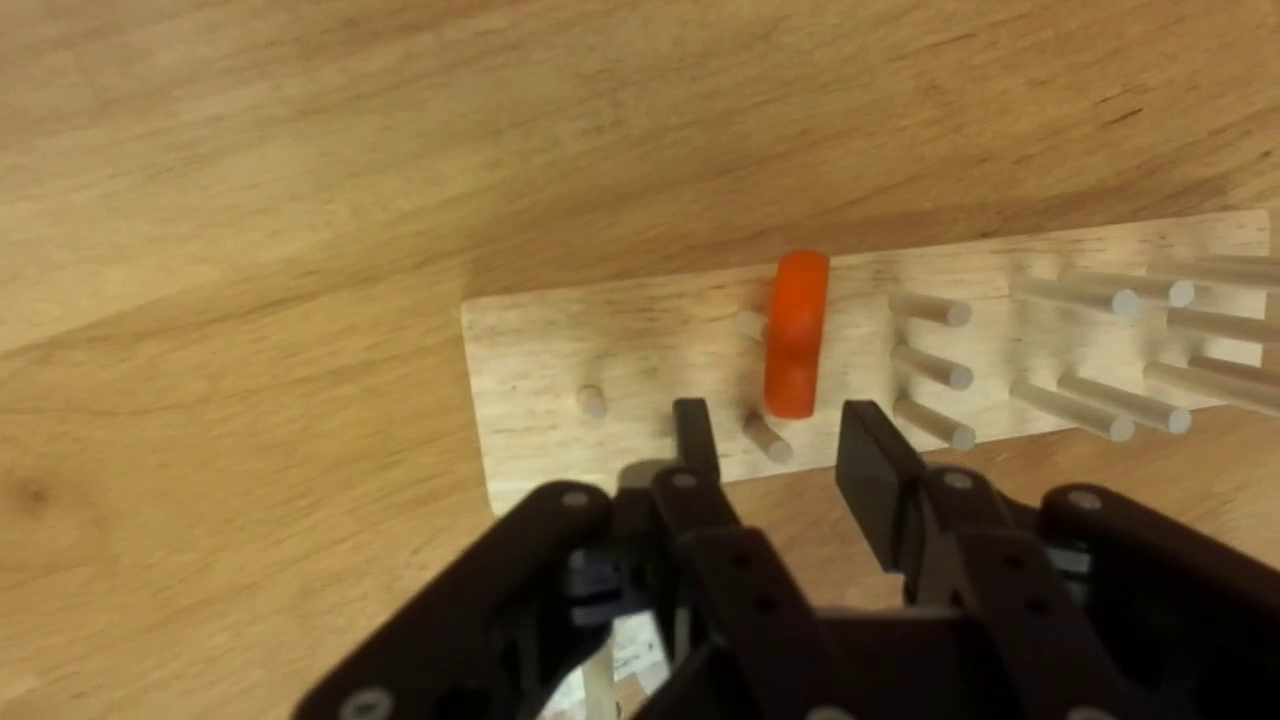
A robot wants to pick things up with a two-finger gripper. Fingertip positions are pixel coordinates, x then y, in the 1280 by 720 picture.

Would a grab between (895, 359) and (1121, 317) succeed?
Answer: No

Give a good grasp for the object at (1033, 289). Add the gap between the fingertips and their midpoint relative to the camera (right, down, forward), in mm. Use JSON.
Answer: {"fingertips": [[1060, 230], [1068, 348]], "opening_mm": 30, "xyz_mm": [103, -18, 180]}

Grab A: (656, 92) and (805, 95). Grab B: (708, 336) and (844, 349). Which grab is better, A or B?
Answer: B

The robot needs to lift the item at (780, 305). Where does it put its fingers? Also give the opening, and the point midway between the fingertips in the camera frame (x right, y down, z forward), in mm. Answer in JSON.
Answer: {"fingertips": [[706, 329], [845, 333]], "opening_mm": 34, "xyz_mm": [32, -8, 174]}

